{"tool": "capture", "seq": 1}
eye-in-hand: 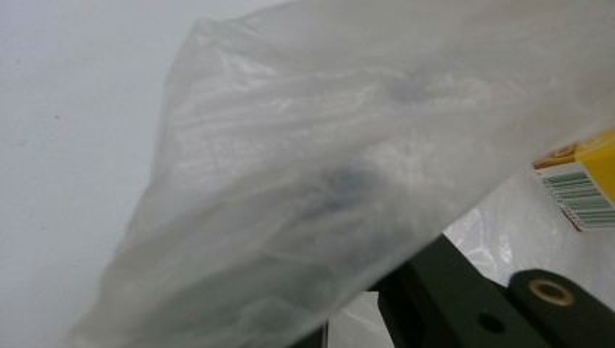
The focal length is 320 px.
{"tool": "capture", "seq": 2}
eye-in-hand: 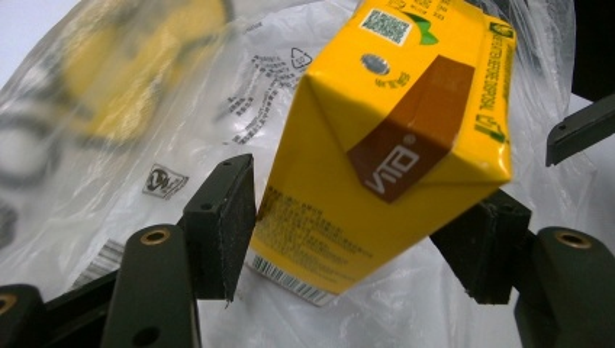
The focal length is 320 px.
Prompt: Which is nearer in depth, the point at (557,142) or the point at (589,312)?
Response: The point at (557,142) and the point at (589,312) differ in depth, and the closer of them is the point at (589,312).

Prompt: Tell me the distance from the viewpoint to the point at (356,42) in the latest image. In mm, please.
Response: From where the picture was taken, the point at (356,42) in the latest image is about 62 mm away.

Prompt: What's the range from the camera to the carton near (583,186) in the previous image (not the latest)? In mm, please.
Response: Looking through the camera, the carton near (583,186) in the previous image (not the latest) is about 139 mm away.

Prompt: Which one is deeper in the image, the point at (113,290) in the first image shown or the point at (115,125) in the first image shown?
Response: Between the point at (113,290) in the first image shown and the point at (115,125) in the first image shown, the one that lies farther from the camera is the point at (115,125) in the first image shown.

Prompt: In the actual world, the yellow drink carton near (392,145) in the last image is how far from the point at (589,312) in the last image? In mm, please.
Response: The real-world distance between the yellow drink carton near (392,145) in the last image and the point at (589,312) in the last image is approximately 41 mm.

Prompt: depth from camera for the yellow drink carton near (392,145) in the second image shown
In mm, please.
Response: The depth of the yellow drink carton near (392,145) in the second image shown is 58 mm.

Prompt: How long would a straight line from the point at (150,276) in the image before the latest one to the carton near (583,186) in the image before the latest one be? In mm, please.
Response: The direct distance between the point at (150,276) in the image before the latest one and the carton near (583,186) in the image before the latest one works out to 175 mm.

